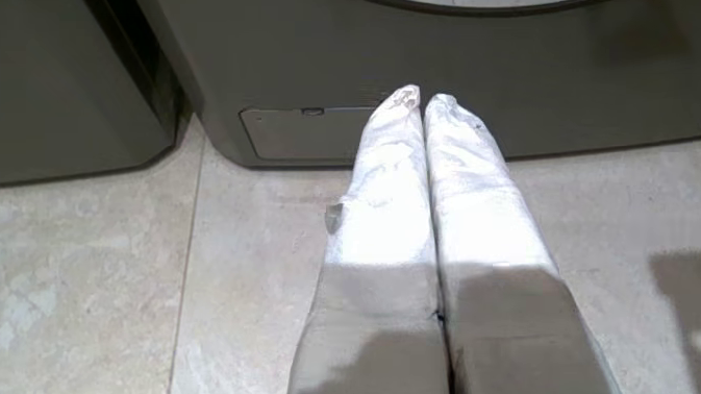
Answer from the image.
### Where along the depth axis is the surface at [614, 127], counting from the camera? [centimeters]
78

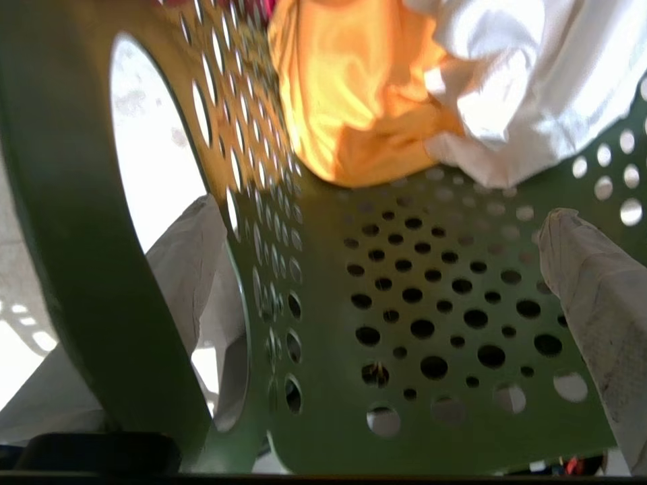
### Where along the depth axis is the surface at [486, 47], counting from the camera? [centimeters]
25

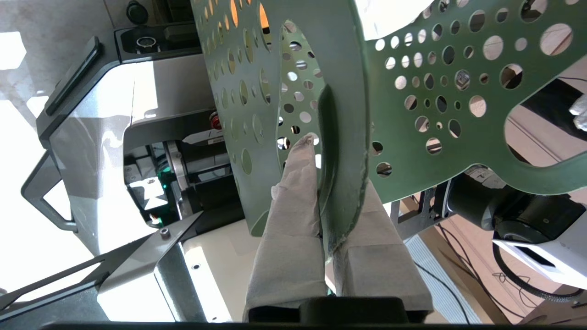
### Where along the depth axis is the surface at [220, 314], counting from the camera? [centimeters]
43

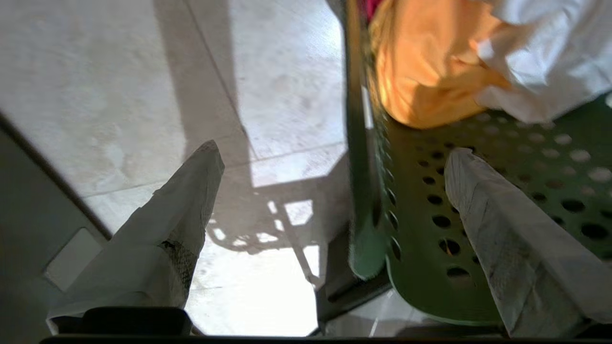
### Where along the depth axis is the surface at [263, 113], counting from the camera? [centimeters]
52

